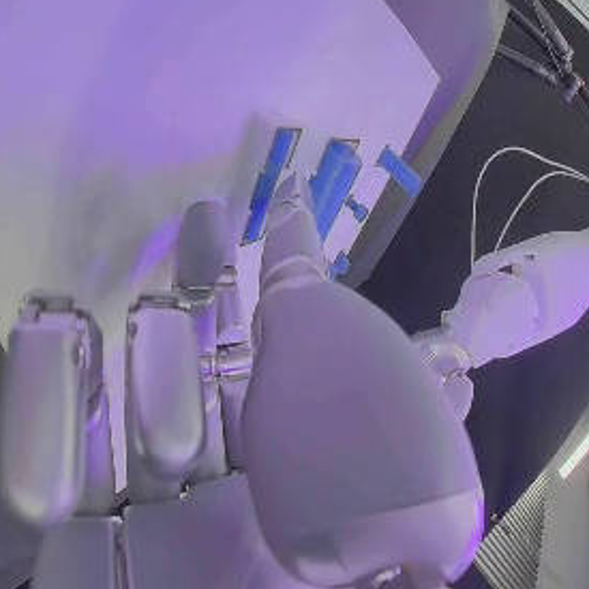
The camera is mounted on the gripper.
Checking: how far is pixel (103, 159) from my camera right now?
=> 75 mm
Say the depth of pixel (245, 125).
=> 116 mm
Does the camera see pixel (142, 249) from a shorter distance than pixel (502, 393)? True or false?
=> true
